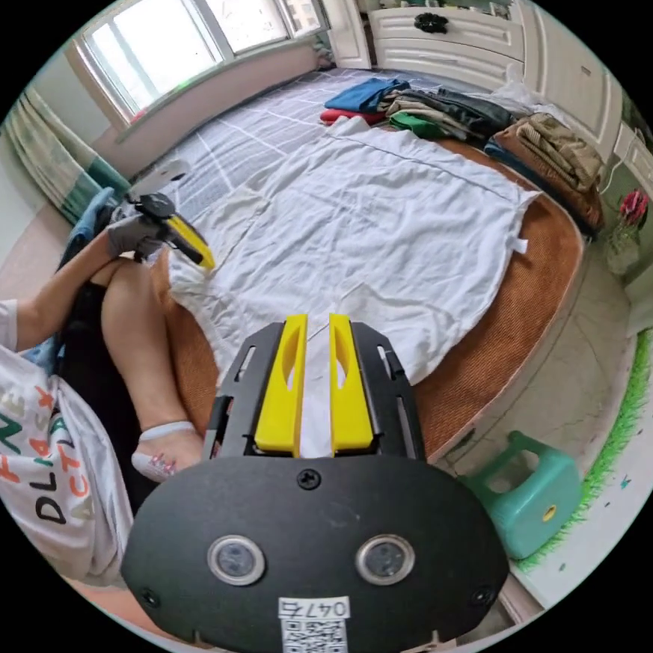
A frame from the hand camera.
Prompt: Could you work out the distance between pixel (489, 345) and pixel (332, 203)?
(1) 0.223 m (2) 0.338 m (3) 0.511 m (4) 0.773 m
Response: 2

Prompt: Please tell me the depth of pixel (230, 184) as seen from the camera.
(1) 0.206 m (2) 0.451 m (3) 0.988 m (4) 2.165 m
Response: 2

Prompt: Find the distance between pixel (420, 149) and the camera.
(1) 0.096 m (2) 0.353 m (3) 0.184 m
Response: 2

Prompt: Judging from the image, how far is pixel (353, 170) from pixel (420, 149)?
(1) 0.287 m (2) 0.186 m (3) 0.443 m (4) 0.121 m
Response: 2

